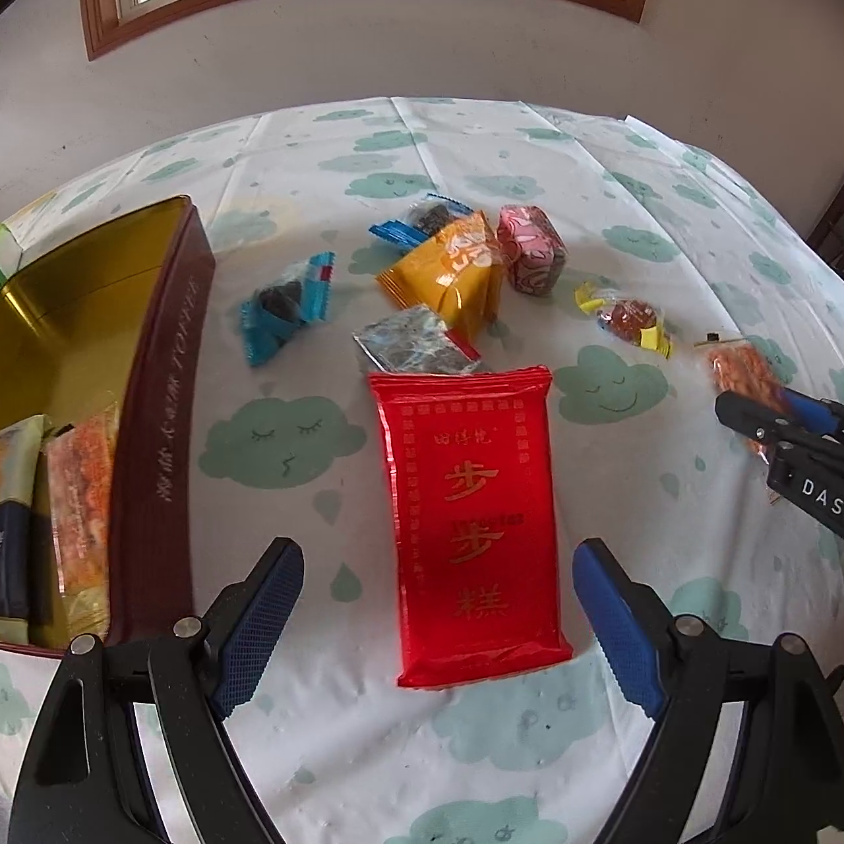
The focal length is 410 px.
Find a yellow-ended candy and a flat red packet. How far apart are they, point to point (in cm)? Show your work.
Yellow-ended candy: pixel (628, 316), depth ≈ 18.6 cm
Flat red packet: pixel (471, 507), depth ≈ 12.4 cm
Offset in the image plane ≈ 12.0 cm
Depth offset = 18.6 - 12.4 = 6.2 cm
Distance = √(offset in the image plane² + depth offset²) = √(12.0² + 6.2²) = 13.5 cm
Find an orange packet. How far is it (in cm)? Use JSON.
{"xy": [452, 277], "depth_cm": 17.6}
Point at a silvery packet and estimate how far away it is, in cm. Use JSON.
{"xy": [414, 339], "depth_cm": 15.8}
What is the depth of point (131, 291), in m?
0.201
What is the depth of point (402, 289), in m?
0.198
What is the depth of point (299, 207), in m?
0.246
